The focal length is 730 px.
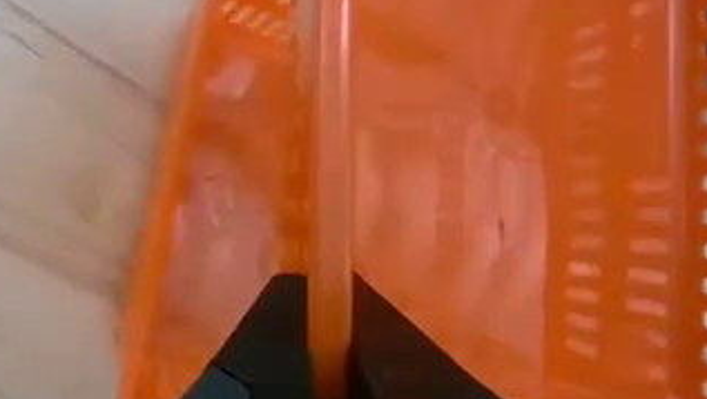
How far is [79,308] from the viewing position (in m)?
0.257

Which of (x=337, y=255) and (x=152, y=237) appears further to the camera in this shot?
(x=152, y=237)

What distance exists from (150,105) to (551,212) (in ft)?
0.512

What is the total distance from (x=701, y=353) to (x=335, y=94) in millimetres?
154

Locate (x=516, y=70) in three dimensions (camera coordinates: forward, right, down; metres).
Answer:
(0.184, 0.038, -0.031)

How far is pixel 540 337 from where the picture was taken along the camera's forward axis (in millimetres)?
194

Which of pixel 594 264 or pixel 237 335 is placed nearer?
pixel 237 335

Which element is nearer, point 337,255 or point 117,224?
point 337,255

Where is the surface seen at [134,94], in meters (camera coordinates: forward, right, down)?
(0.270, -0.085, -0.041)

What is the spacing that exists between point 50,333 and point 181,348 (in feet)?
0.166

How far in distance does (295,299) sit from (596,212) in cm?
12.4

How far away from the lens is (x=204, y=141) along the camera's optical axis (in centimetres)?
27.9

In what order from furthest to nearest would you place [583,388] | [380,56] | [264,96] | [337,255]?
[264,96] → [583,388] → [380,56] → [337,255]

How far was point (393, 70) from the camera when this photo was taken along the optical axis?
0.558 ft

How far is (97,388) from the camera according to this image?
0.260m

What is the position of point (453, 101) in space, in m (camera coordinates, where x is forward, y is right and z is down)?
(0.179, 0.023, -0.023)

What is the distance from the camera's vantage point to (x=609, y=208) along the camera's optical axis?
7.84 inches

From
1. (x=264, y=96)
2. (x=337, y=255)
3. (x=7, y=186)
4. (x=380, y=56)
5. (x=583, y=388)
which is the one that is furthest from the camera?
(x=264, y=96)

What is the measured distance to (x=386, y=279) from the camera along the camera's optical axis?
17.5cm

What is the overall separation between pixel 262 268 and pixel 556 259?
0.129m

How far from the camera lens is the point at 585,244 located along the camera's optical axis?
0.648 feet

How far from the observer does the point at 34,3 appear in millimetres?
248
